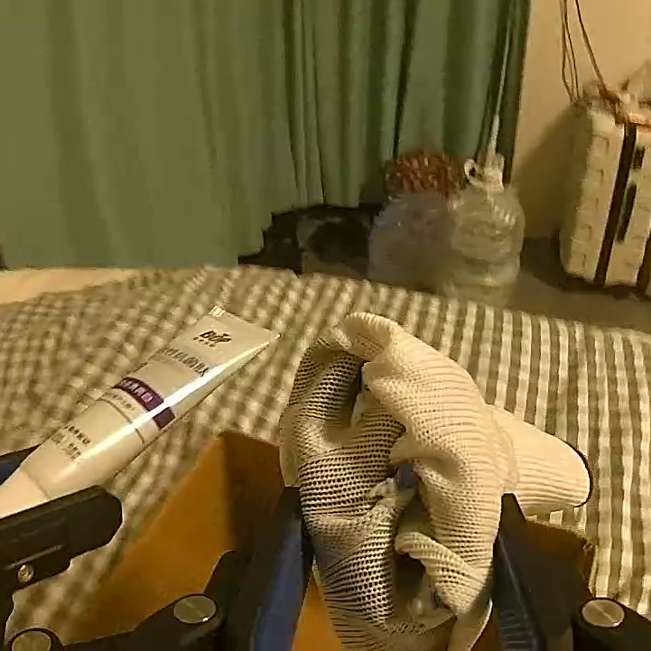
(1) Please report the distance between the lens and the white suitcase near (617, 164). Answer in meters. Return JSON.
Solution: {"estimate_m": 1.62}
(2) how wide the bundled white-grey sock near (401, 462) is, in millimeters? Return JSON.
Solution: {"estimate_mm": 56}
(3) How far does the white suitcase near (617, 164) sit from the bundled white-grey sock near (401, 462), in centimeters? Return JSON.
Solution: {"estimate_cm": 179}
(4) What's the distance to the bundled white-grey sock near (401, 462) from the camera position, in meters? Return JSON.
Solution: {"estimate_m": 0.11}
